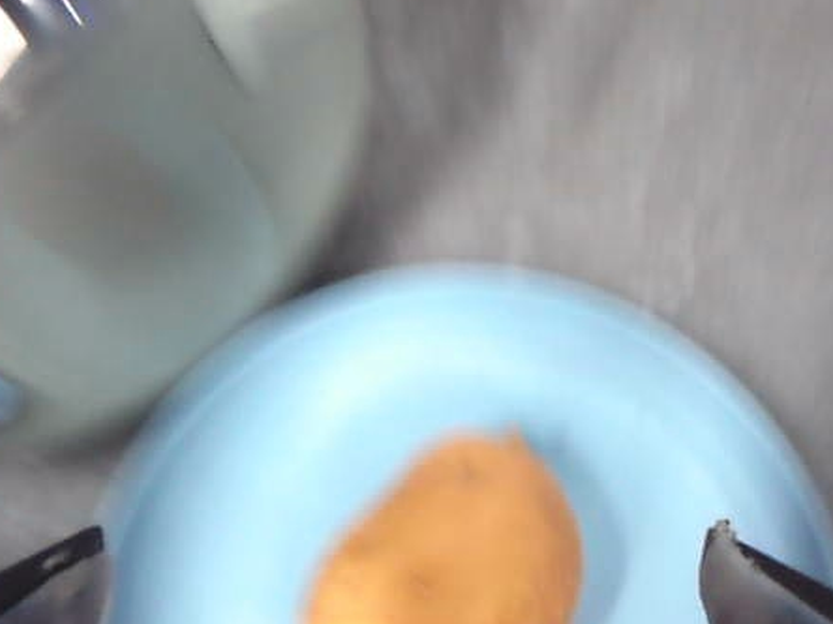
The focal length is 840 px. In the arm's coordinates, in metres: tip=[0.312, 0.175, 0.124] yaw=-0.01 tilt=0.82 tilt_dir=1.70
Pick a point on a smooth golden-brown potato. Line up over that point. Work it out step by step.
Smooth golden-brown potato: at (445, 596)
Going straight down, the gripper lands at: (443, 616)
Gap right in the picture ≈ 0.001 m
Gap up in the picture ≈ 0.004 m
Picture right, in the arm's axes = (cos(yaw), sin(yaw)) = (cos(-0.01), sin(-0.01)) = (1.000, -0.010)
Picture up, in the arm's axes = (-sin(yaw), cos(yaw)) = (0.010, 1.000)
Move = gap right * picture right + gap up * picture up = 0.001 * (1.000, -0.010) + 0.004 * (0.010, 1.000) = (0.001, 0.004) m
Target = tip + move = (0.312, 0.175) + (0.001, 0.004) = (0.313, 0.179) m
Distance to move = sqrt(0.001^2 + 0.004^2) = 0.004 m
Lined up to begin with (within 0.02 m)? 0.004 < 0.02, so yes
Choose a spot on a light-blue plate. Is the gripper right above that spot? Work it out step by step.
Light-blue plate: at (308, 413)
Going straight down, the gripper lands at: (443, 616)
Gap right in the picture ≈ -0.046 m
Gap up in the picture ≈ 0.071 m
Picture right, in the arm's axes = (cos(yaw), sin(yaw)) = (cos(-0.01), sin(-0.01)) = (1.000, -0.010)
Picture up, in the arm's axes = (-sin(yaw), cos(yaw)) = (0.010, 1.000)
Move = gap right * picture right + gap up * picture up = -0.046 * (1.000, -0.010) + 0.071 * (0.010, 1.000) = (-0.045, 0.071) m
Target = tip + move = (0.312, 0.175) + (-0.045, 0.071) = (0.267, 0.246) m
Distance to move = sqrt((-0.045)^2 + 0.071^2) = 0.084 m
Lined up (within 0.02 m)? 0.084 >= 0.02, so no
